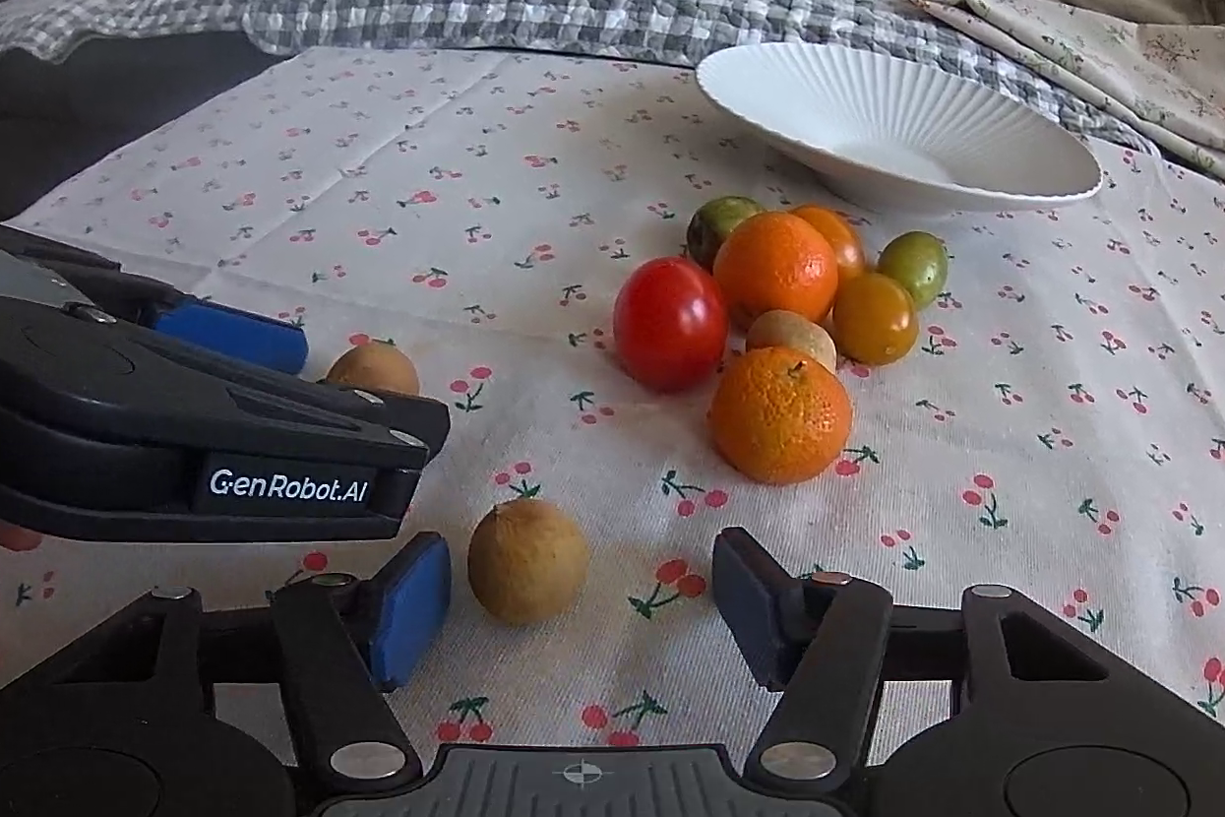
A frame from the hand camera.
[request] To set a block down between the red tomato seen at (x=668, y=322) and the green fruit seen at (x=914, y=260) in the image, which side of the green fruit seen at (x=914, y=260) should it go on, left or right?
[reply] left
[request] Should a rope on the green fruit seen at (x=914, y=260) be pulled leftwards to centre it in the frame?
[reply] yes
